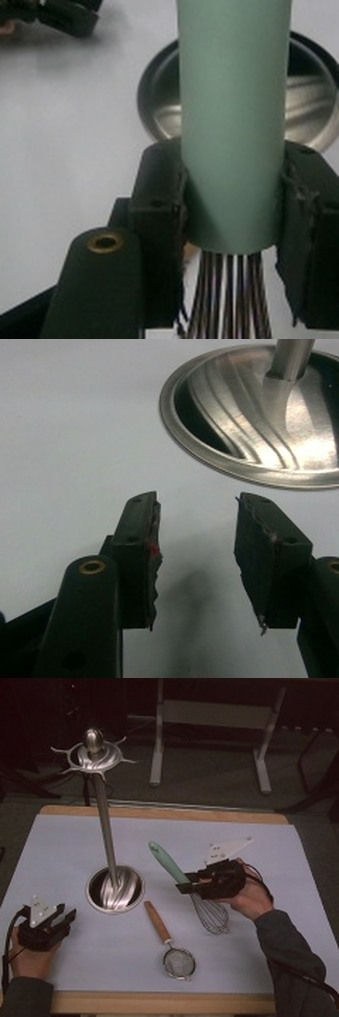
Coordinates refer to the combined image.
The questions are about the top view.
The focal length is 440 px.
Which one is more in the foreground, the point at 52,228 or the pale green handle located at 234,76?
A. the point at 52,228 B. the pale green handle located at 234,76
B. the pale green handle located at 234,76
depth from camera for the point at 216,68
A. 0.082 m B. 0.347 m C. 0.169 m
A. 0.082 m
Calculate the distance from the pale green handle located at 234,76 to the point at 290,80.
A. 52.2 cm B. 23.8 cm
B. 23.8 cm
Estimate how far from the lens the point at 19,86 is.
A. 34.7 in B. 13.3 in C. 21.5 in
B. 13.3 in
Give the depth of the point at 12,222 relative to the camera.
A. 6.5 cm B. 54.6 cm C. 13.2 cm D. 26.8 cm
D. 26.8 cm
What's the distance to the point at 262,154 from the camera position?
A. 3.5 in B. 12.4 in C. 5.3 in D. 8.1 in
A. 3.5 in
